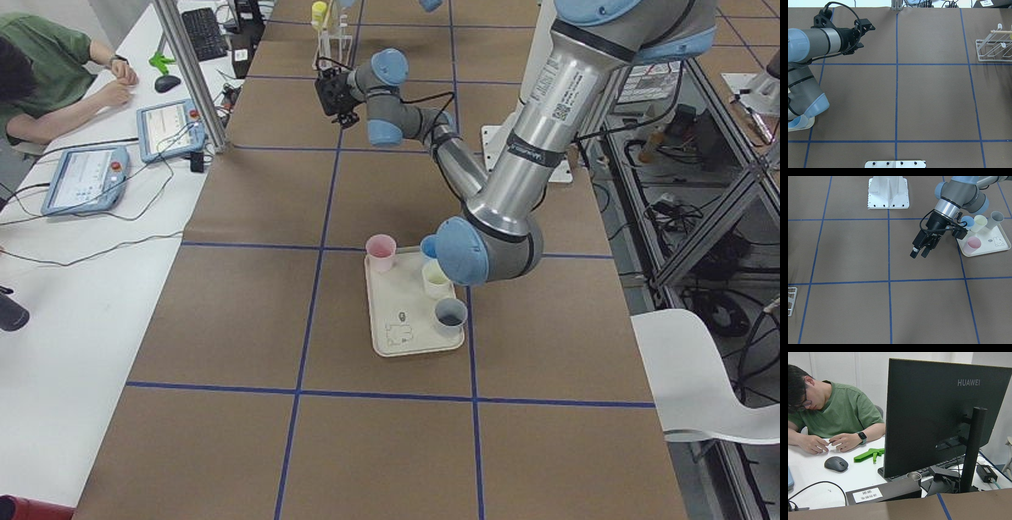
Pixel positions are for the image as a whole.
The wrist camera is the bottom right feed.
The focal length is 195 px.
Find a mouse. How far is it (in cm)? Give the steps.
Pixel: (836, 463)
Edge pixels: (825, 460), (847, 466)
Size in the image = √((847 − 825)² + (466 − 460)²) = 23 px
Physical size ≈ 9.4 cm
Distance from the camera = focal length × physical size ÷ size in the image = 195 × 9.4 ÷ 23 = 79.7 cm
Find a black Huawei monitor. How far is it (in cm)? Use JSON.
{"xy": [943, 416], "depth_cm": 57.3}
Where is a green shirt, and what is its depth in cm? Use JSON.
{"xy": [829, 406], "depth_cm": 114.6}
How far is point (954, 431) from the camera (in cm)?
63.8
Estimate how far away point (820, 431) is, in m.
1.17
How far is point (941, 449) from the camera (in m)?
0.64
